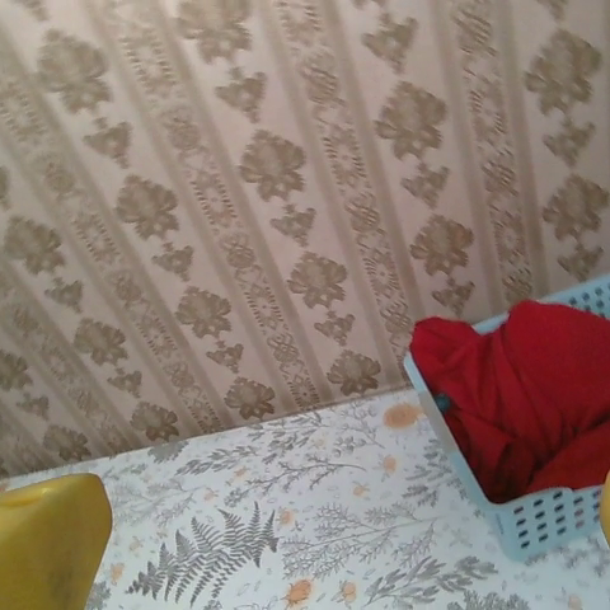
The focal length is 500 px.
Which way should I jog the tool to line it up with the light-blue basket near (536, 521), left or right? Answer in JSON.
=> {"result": "right"}
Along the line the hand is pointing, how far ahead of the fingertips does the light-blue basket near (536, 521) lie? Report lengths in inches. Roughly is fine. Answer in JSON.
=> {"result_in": 7}
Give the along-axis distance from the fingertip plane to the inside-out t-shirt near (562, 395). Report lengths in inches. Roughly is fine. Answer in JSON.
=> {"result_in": 10}
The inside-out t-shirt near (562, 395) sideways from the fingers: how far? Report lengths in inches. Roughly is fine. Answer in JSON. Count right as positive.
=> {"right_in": 7}
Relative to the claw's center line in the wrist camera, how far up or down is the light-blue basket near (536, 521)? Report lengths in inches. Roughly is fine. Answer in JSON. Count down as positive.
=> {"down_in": 9}
